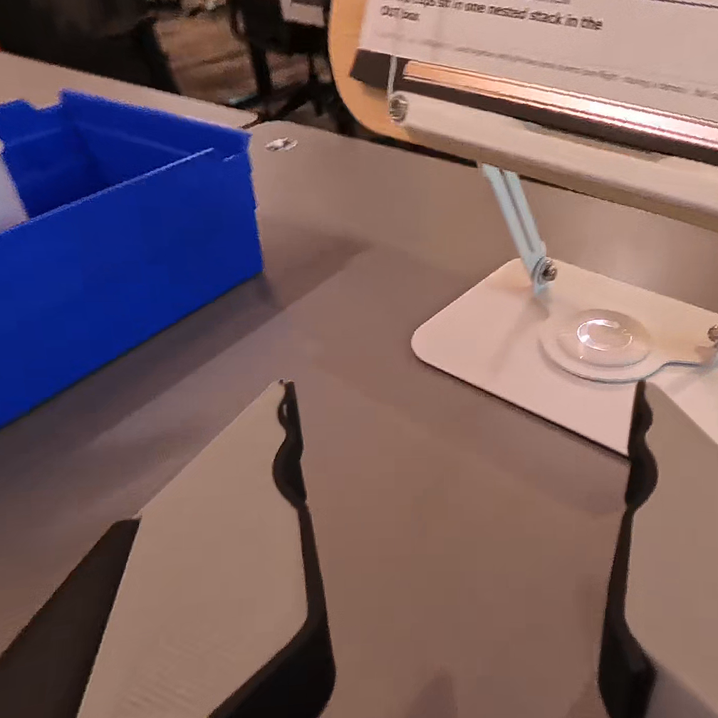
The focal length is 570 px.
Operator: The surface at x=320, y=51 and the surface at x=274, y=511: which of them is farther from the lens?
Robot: surface at x=320, y=51
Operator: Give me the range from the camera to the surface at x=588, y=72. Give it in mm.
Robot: 245
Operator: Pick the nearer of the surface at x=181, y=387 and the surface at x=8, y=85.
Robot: surface at x=181, y=387
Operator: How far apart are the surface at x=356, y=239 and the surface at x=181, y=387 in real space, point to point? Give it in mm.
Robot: 215
